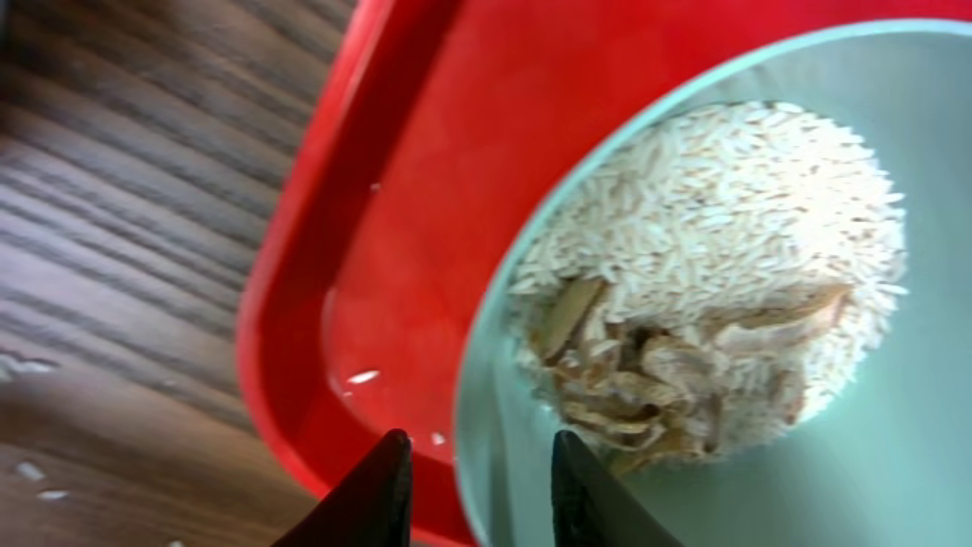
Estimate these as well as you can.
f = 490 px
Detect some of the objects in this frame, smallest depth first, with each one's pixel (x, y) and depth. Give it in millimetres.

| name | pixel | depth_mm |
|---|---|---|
| white rice | [690, 216] | 107 |
| dried brown food piece | [577, 298] | 109 |
| red tray | [436, 129] | 109 |
| dried brown food piece | [670, 360] | 115 |
| dried brown food piece | [590, 379] | 117 |
| dried brown food piece | [631, 386] | 118 |
| dried brown food piece | [579, 414] | 122 |
| dried brown food piece | [618, 407] | 122 |
| dried brown food piece | [631, 444] | 126 |
| dried brown food piece | [711, 409] | 126 |
| dried brown food piece | [672, 442] | 127 |
| white rice | [28, 470] | 129 |

